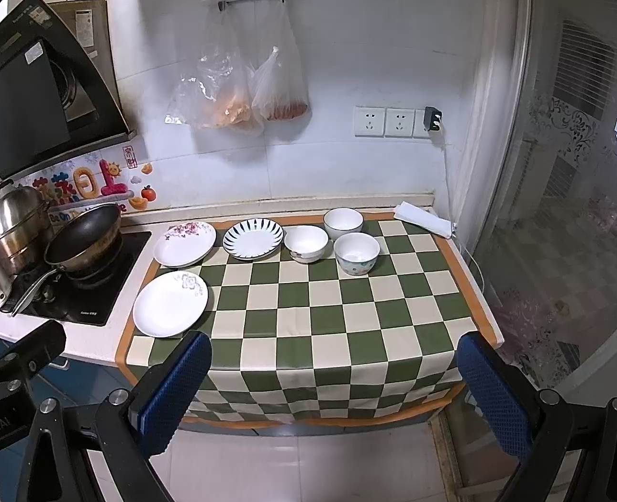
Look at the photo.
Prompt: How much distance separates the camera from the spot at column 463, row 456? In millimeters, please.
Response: Somewhere near 797mm.

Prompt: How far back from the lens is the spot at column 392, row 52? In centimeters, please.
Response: I'd estimate 64.1cm.

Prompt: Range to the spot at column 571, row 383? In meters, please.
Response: Somewhere near 0.392m.

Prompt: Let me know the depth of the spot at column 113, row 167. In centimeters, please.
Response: 84.3cm from the camera.

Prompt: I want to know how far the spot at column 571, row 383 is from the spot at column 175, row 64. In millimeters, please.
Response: Around 1252mm.

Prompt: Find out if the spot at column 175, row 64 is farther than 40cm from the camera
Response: yes

